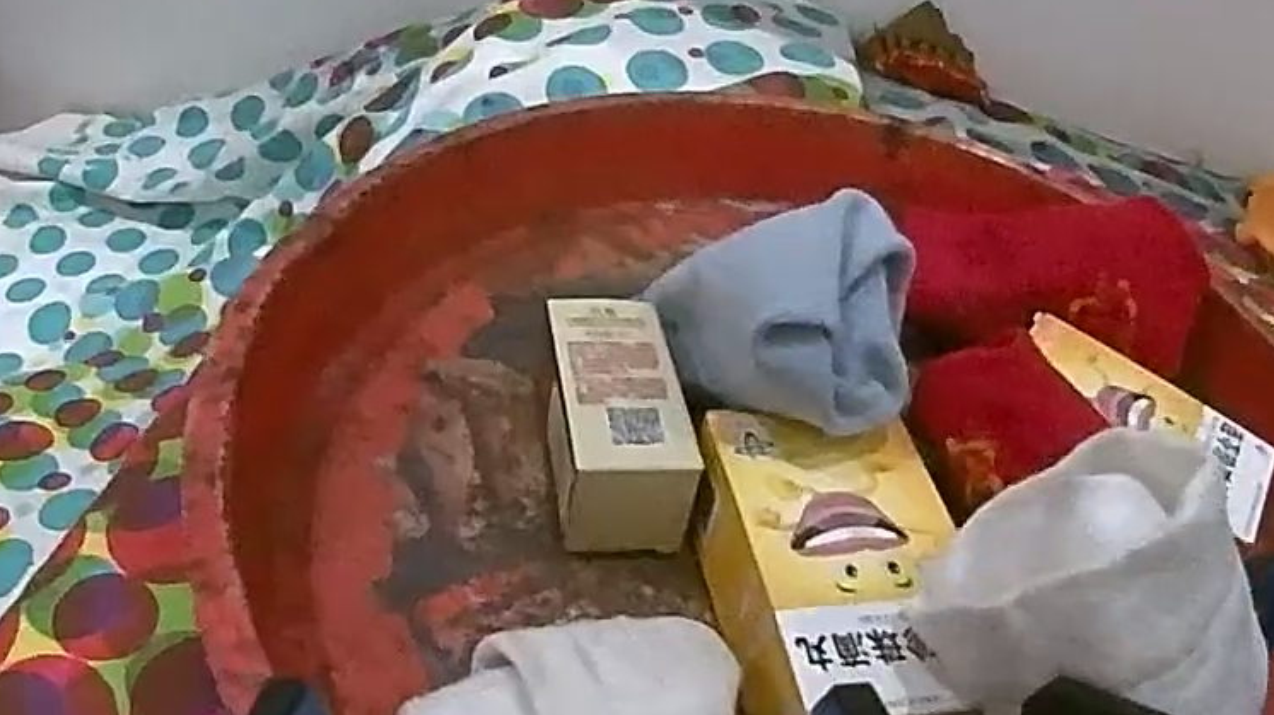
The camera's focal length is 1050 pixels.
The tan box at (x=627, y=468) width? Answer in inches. 1.3 inches
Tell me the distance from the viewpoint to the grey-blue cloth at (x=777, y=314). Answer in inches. 8.4 inches
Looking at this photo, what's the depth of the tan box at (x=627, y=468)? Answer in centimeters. 22.7 centimeters
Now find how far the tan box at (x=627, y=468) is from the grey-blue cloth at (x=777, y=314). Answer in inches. 1.8 inches
